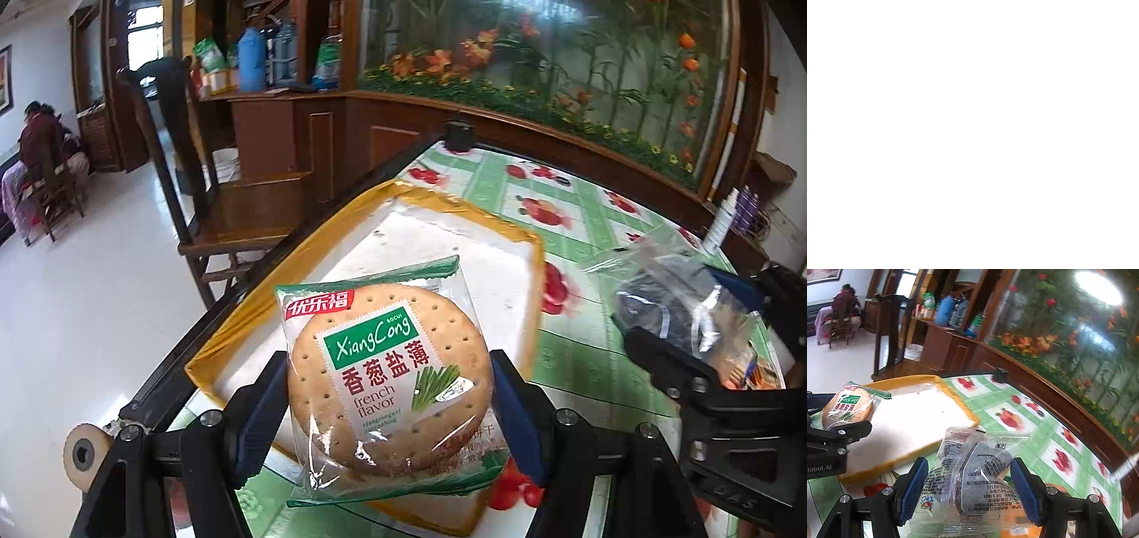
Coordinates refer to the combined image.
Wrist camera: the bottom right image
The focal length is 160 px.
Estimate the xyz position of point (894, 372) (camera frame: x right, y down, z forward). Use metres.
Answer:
(-0.520, -0.215, 0.956)

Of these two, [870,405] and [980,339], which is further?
[980,339]

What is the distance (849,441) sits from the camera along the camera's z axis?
0.108m

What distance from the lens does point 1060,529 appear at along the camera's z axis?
0.131ft

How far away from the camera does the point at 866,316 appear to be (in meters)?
2.924

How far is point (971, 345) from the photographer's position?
1.486 m

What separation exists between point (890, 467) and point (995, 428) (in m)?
0.276

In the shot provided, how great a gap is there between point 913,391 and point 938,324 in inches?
58.28

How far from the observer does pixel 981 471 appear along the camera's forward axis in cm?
9.0

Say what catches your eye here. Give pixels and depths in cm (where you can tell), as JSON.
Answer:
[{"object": "tablecloth", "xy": [1054, 436], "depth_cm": 48.1}, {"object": "clear-wrapped dark snack", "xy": [977, 480]}, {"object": "orange packets", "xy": [1018, 531], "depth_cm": 18.7}]

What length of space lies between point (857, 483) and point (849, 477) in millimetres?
27

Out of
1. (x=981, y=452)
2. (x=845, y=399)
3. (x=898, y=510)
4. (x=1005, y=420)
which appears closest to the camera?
(x=898, y=510)

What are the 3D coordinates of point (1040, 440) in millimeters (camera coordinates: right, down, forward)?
(205, 107, 434)

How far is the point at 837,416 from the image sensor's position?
0.411 feet

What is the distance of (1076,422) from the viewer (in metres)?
1.091

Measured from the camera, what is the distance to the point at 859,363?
1776 millimetres

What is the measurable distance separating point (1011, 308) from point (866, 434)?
152.4 cm

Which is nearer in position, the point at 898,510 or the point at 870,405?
the point at 898,510
